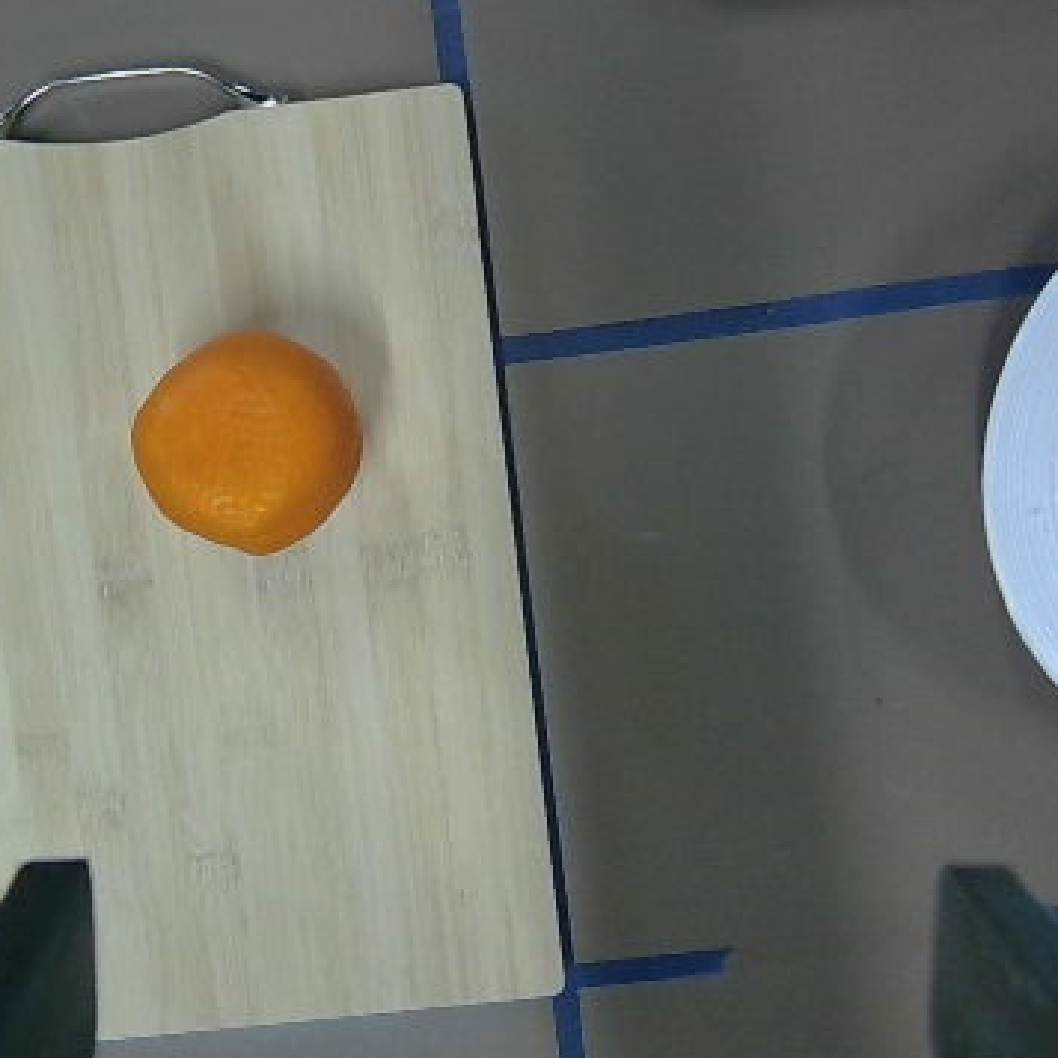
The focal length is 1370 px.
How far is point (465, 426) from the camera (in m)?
0.49
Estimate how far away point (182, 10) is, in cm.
48.2
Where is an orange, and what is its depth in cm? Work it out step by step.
Location: (245, 441)
Edges: (174, 517), (327, 364)
Size in pixels = √((327 − 174)² + (517 − 364)²) = 216 px
Real size ≈ 6.9 cm
Distance from the camera = focal length × real size ÷ size in pixels = 1370 × 6.9 ÷ 216 = 43.8 cm
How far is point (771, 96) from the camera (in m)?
0.48
